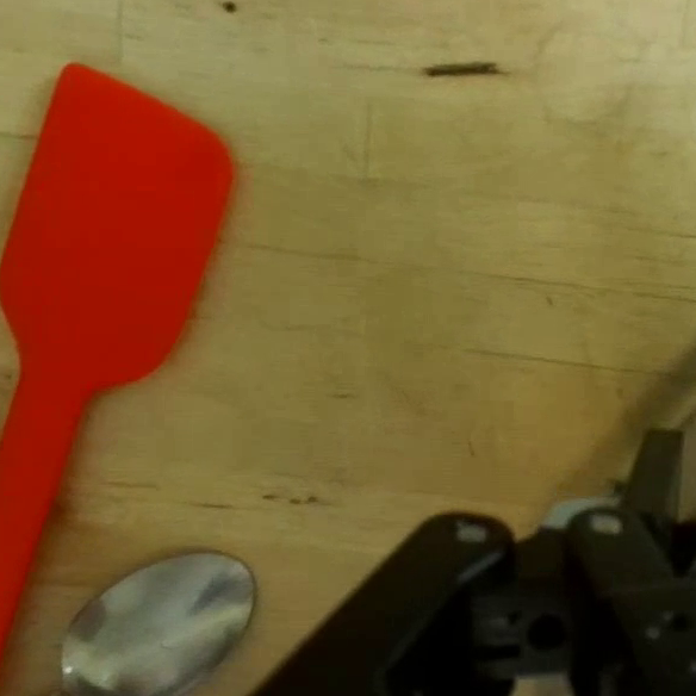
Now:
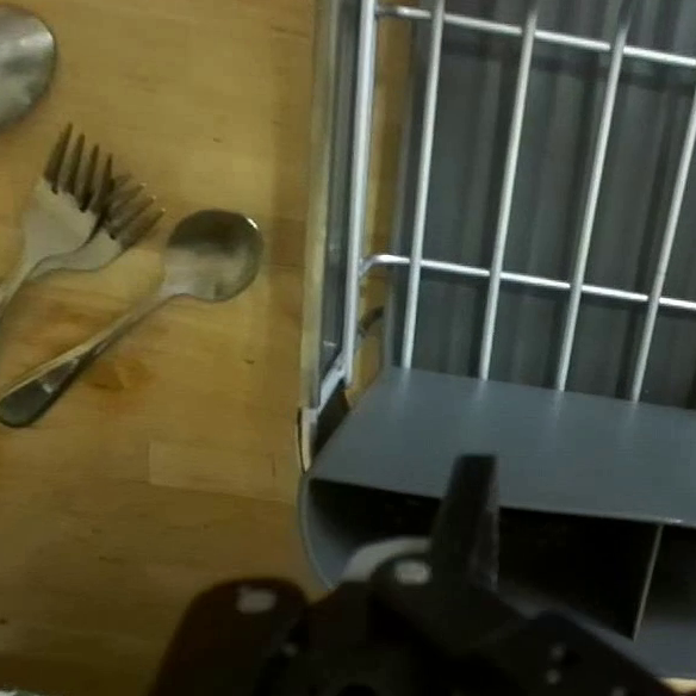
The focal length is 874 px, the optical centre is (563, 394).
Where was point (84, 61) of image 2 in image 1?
[287, 602]
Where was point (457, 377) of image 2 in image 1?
out of view
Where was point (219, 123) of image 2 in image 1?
hidden
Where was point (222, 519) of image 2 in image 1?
out of view
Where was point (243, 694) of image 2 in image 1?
on the gripper
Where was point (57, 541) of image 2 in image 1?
out of view
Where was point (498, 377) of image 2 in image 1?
out of view
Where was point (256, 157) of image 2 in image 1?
out of view
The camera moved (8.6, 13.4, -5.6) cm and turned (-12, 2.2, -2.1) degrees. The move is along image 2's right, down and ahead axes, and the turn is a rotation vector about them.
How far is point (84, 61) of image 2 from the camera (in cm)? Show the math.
Match in image 1: (287, 602)
Lens distortion: small
With the camera's turn undone = (287, 602) rotated by (12, -2.2, 2.1) degrees = (253, 406)
Disparity in y = 406 - 61 = 345 px
Pixels from centre = 406 - 394 = 12 px
Depth = (focal length * move down - pixels from centre * move ahead) / disparity = (874 * 13.4 - 12 * (-5.6)) / 345 = (11711.6 - (-67.2)) / 345 = 11778.8 / 345 = 34.1 cm
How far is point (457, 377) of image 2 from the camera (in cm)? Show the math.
Match in image 1: out of view, so can't triangulate
Depth by eye ≈ 34.5 cm
